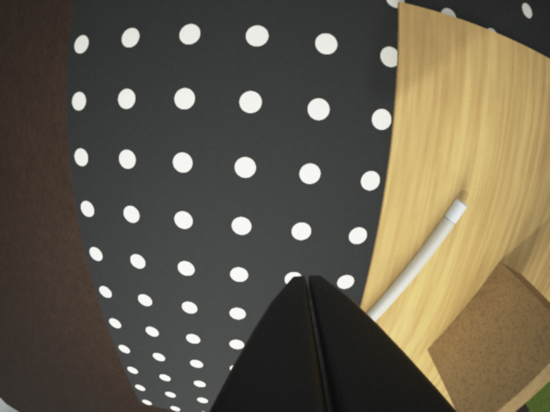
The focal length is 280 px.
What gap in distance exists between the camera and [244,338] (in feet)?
0.627

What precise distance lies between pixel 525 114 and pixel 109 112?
25.1 cm

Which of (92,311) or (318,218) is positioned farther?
(92,311)

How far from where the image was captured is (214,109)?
0.435 feet

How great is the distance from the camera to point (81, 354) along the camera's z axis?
1.495m

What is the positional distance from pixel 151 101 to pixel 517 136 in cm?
21.8

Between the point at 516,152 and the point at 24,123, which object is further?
the point at 24,123

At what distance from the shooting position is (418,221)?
15.4 centimetres

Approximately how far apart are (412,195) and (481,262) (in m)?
0.089

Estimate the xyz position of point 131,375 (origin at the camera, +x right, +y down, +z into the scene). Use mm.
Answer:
(-141, 166, 219)

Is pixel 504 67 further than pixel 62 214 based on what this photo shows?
No

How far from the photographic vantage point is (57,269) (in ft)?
3.970

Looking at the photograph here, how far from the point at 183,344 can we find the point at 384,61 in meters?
0.231

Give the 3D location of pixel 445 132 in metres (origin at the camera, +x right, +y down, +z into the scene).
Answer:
(0.094, -0.040, 0.133)

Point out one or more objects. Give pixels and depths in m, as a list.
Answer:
- pen (418,259): 0.156 m
- box (496,346): 0.137 m

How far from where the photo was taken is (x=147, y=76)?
125 millimetres

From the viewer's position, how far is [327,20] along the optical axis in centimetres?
11.6

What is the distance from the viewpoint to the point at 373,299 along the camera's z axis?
17.5cm
